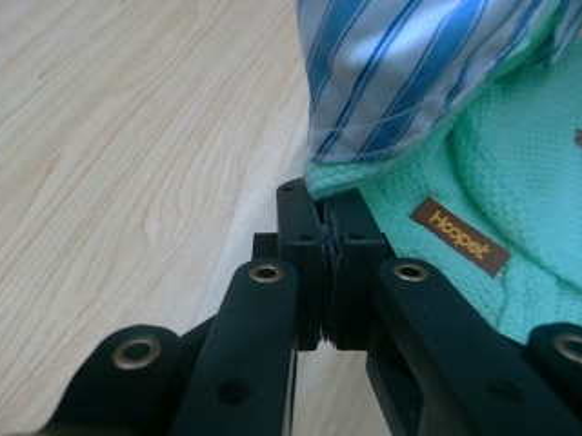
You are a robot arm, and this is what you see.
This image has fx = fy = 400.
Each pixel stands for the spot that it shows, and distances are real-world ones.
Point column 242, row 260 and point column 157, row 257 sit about 0.035 m from each other.
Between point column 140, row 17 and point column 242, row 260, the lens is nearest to point column 242, row 260.
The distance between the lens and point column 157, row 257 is 0.155 m.
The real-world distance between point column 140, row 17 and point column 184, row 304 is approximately 0.198 m.
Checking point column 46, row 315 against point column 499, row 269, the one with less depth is point column 499, row 269.
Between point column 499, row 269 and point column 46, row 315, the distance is 0.159 m.
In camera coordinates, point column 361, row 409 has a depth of 0.116 m.
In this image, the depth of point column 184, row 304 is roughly 0.143 m.
